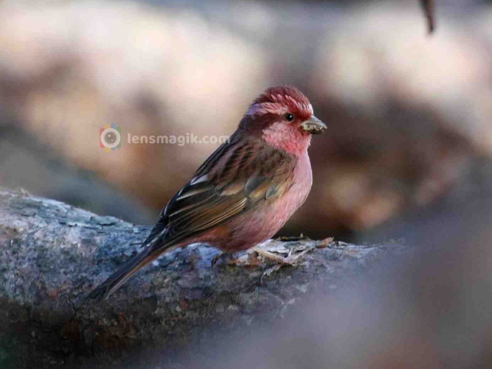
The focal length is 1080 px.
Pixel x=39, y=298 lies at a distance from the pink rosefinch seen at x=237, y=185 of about 109 mm.
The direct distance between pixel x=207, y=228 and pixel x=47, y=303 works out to 87 mm.
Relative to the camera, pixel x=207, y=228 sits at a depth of 506 mm.
